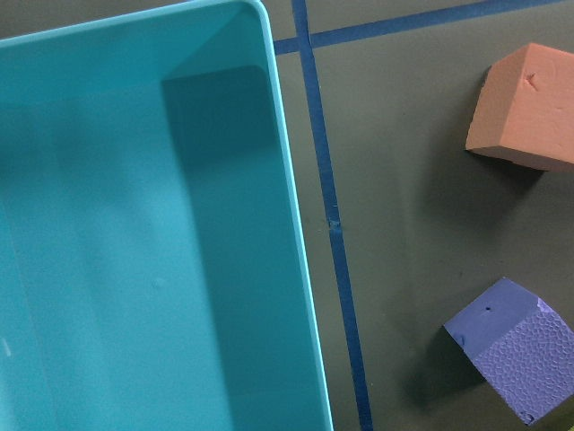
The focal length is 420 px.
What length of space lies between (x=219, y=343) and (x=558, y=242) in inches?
10.66

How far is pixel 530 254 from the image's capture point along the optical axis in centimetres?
31.4

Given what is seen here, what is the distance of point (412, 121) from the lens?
305mm

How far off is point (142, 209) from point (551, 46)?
12.65 inches

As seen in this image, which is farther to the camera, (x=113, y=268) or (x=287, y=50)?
(x=113, y=268)

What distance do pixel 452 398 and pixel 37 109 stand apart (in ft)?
1.288

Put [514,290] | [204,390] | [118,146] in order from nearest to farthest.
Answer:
1. [514,290]
2. [118,146]
3. [204,390]

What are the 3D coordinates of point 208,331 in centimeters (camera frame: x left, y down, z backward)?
(6.3, 9.0, -33.2)

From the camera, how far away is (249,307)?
1.075 feet

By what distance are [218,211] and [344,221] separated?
97 mm

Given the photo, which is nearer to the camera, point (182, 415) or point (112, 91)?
point (112, 91)

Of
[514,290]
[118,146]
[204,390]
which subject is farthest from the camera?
[204,390]

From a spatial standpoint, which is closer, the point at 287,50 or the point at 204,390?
the point at 287,50

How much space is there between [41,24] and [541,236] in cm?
40.4

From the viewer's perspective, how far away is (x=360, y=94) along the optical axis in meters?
0.304

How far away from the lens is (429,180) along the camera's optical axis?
0.310 metres

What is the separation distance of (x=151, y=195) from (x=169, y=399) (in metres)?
0.167

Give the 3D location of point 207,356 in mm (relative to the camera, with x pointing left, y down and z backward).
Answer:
(64, 111, -334)

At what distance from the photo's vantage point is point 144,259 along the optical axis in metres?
0.326

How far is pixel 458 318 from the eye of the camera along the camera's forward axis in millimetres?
317

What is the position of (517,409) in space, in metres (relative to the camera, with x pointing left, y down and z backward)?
(-0.148, 0.123, -0.268)

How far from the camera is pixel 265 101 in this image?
1.004 feet

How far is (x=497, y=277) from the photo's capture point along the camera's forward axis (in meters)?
0.318
